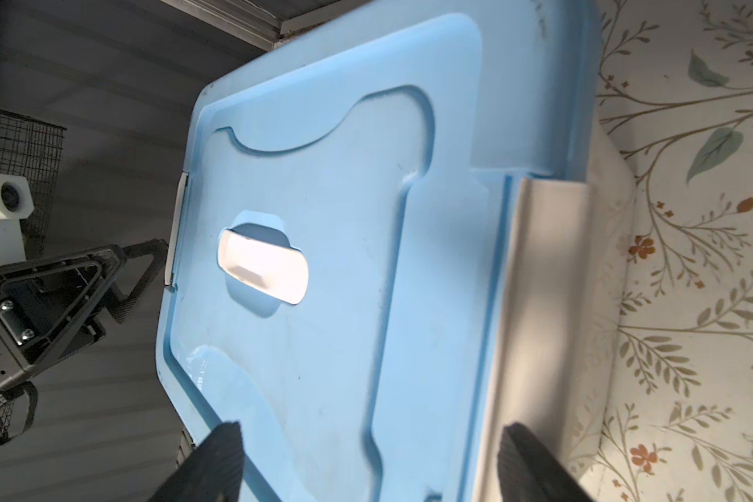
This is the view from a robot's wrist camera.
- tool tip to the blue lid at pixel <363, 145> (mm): 106
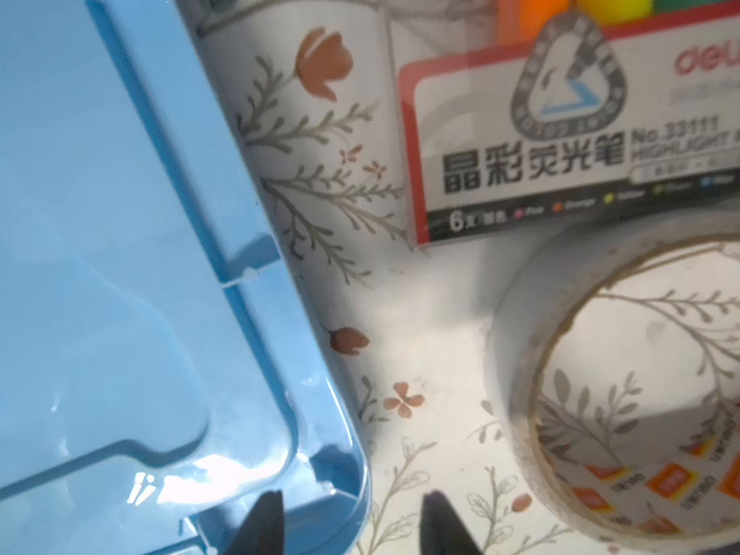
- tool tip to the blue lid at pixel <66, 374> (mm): 99
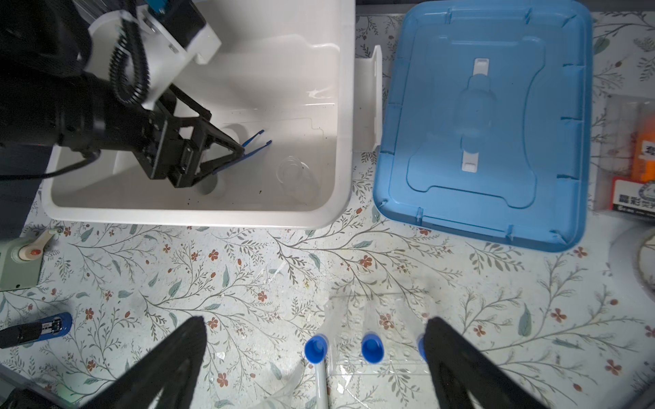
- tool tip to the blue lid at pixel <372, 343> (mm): 89
